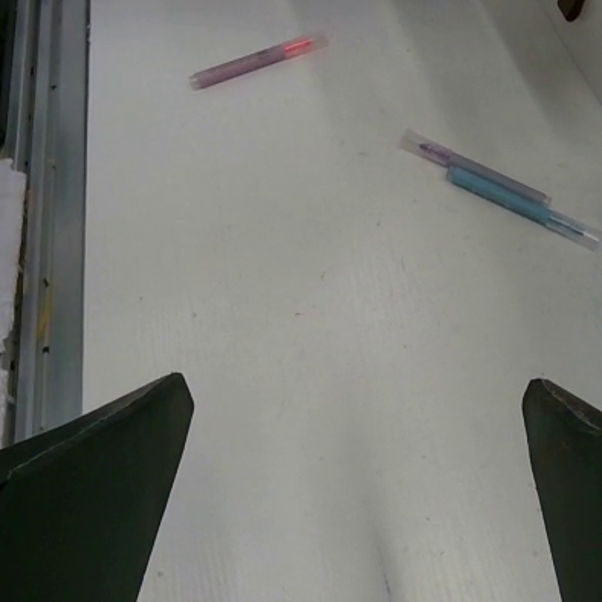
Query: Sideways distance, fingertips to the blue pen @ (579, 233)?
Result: 14.4 cm right
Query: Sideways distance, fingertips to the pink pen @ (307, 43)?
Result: 5.9 cm left
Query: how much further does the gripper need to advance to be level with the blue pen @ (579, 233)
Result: 23.4 cm
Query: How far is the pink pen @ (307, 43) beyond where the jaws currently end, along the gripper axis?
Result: 42.4 cm
